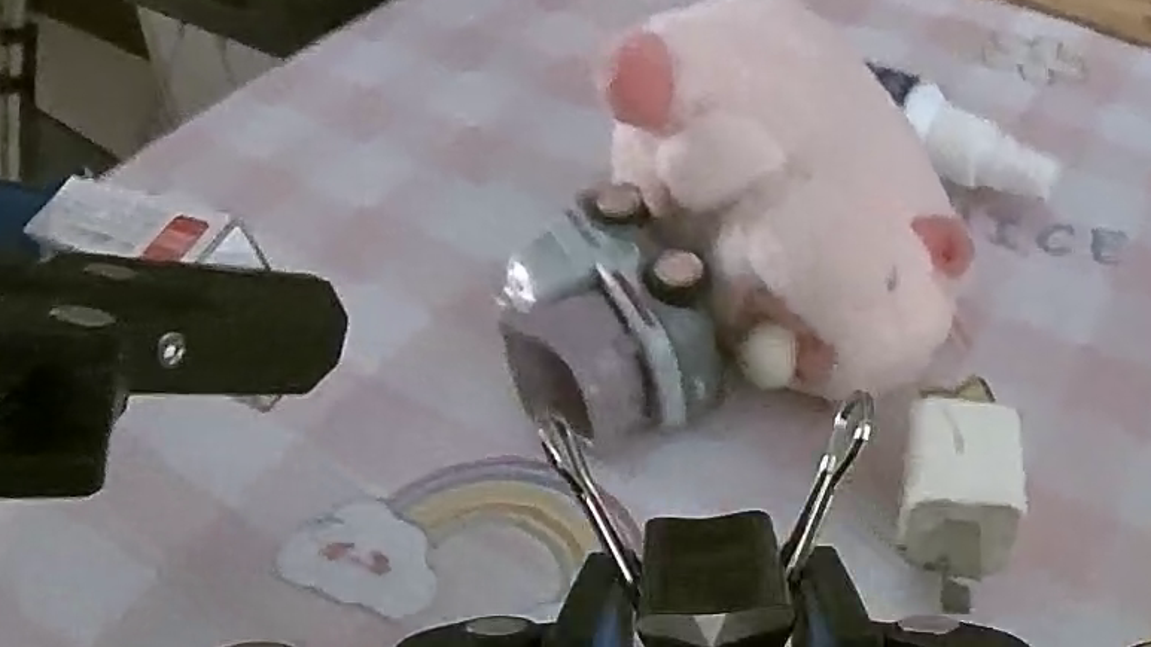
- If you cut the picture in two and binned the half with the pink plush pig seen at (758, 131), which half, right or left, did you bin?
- Right.
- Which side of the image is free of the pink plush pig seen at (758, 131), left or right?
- Left.
